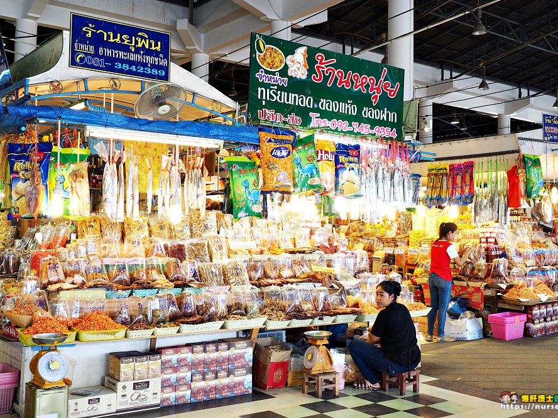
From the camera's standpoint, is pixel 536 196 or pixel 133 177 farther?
pixel 536 196

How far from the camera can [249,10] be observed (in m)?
12.4

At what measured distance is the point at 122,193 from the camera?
5.59 metres

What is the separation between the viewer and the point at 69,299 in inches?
208

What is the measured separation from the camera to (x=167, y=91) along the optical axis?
563cm

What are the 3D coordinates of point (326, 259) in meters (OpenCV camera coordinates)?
(0.64, 0.68, 7.53)

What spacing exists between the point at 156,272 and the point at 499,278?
5.58 m

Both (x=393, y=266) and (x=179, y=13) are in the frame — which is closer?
(x=393, y=266)

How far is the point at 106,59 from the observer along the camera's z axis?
18.1 feet

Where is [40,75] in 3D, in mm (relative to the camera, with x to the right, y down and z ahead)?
(-2312, -1295, 5495)

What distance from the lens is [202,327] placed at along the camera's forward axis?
210 inches

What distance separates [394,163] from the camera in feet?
23.0

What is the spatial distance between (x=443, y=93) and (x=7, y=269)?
49.9 feet

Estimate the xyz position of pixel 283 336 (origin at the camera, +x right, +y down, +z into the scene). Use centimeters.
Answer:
(5, 146, 643)

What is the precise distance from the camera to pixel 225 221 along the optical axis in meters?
7.70

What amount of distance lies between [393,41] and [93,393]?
30.6 ft

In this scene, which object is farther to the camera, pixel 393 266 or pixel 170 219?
pixel 393 266

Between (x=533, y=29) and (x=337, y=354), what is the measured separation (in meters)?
14.5

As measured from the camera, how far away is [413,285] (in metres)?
10.1

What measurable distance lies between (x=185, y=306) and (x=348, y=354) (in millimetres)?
1899

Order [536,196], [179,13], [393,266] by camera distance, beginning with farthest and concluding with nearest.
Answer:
[179,13]
[393,266]
[536,196]

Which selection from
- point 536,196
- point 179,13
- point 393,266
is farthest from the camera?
point 179,13

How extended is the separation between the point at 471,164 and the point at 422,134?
13.7m
